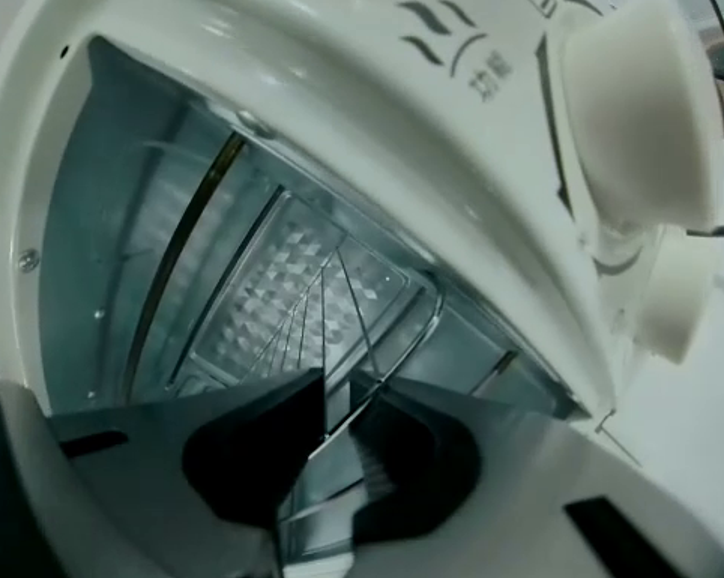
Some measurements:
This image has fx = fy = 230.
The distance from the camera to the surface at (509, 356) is 131 mm.
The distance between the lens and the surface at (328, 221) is 257 mm.
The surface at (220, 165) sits 68 mm from the camera.
